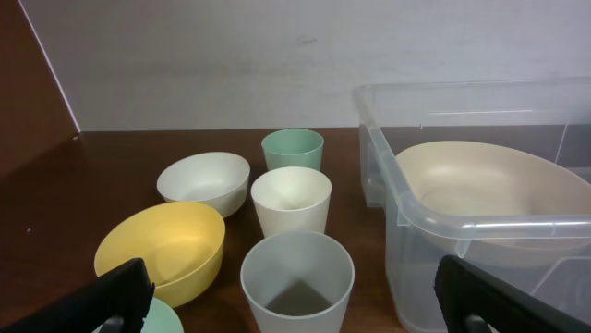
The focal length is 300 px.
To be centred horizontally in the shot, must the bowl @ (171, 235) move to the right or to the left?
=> Right
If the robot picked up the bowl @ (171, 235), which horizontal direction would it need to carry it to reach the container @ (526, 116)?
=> Right
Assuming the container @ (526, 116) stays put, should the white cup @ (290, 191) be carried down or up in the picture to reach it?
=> Up
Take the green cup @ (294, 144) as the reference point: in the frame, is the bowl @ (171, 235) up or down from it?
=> Down
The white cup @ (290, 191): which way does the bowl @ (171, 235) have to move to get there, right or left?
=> Right
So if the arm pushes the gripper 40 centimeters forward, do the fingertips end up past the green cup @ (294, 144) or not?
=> Yes
